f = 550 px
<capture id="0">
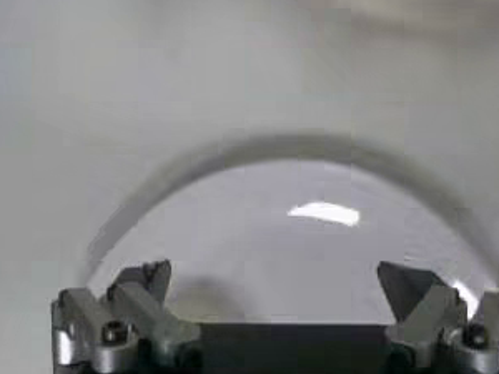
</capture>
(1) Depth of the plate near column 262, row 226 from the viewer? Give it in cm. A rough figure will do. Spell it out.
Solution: forty centimetres
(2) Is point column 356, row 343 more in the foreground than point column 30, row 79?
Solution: yes
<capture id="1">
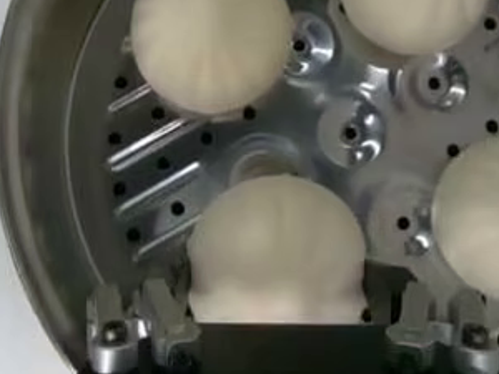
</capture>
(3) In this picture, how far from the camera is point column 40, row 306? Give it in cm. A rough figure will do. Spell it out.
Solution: twenty centimetres
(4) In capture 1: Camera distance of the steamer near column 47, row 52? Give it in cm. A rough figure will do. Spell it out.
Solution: twenty-two centimetres
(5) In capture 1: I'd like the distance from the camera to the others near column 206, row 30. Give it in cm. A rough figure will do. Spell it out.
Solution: twenty-three centimetres
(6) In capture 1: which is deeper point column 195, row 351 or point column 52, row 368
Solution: point column 52, row 368
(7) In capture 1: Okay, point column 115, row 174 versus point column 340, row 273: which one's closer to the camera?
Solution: point column 340, row 273
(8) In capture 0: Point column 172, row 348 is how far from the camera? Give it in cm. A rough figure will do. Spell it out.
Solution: fifteen centimetres
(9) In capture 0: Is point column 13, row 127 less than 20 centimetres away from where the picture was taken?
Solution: no
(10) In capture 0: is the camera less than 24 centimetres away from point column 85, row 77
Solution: no
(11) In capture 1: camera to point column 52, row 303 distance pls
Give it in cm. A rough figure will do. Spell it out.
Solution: twenty centimetres
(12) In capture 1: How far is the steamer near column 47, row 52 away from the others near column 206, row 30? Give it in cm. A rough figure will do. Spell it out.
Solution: seven centimetres
